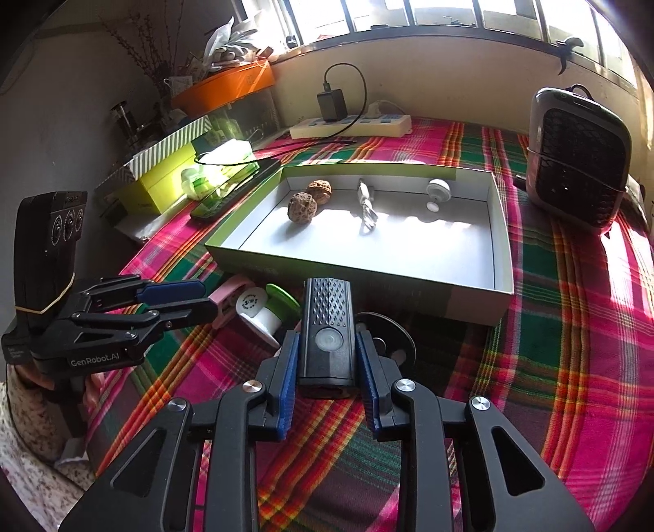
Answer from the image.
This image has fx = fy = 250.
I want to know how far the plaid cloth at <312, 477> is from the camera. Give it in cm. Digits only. 10.6
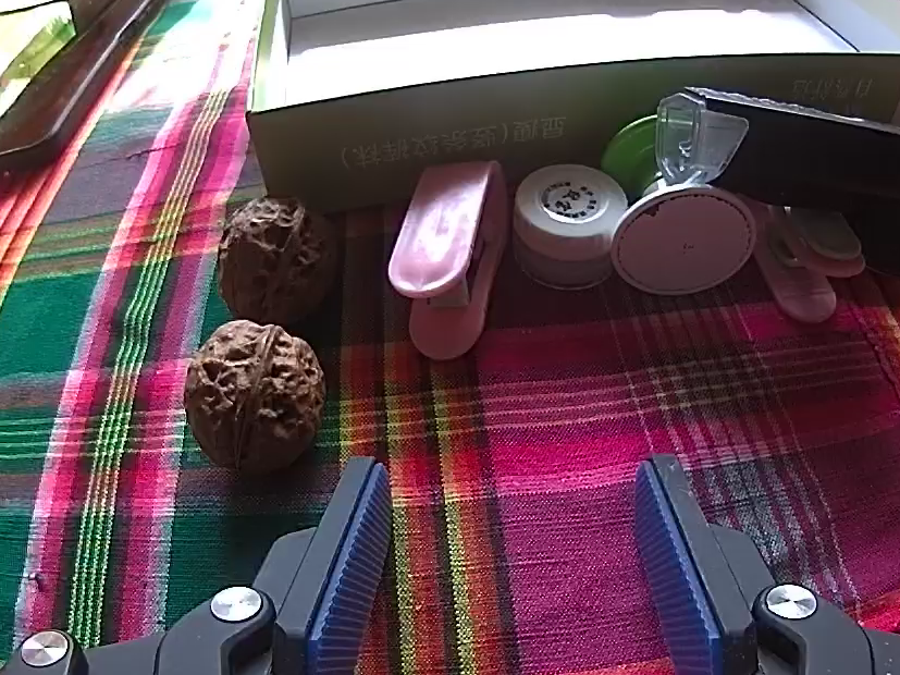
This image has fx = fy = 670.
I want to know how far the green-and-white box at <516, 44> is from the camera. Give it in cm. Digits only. 24.6
